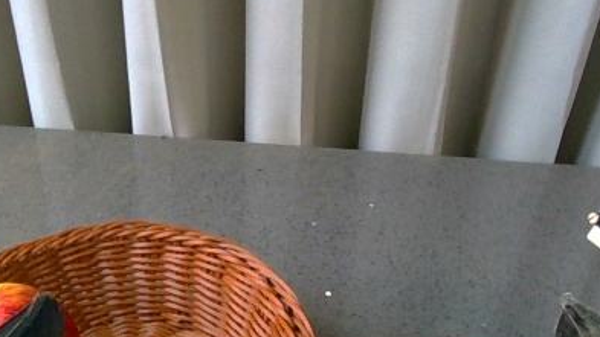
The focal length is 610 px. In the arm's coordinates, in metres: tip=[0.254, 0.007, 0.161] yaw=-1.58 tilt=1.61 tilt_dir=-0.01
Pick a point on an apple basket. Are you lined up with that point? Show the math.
Apple basket: pixel (145, 287)
Where the gripper would land if it went straight down: below the image
Error right in the image ≈ -0.074 m
Error up in the image ≈ 0.267 m
Image right, in the arm's axes = (cos(yaw), sin(yaw)) = (cos(-1.58), sin(-1.58)) = (-0.009, -1.000)
Image up, in the arm's axes = (-sin(yaw), cos(yaw)) = (1.000, -0.009)
Move = error right · image right + error up · image up = -0.074 · (-0.009, -1.000) + 0.267 · (1.000, -0.009) = (0.268, 0.072) m
New position = tip + move = (0.254, 0.007) + (0.268, 0.072) = (0.522, 0.079) m
Distance to move = √(0.268² + 0.072²) = 0.278 m
Lined up (within 0.02 m)? 0.278 ≥ 0.02, so no
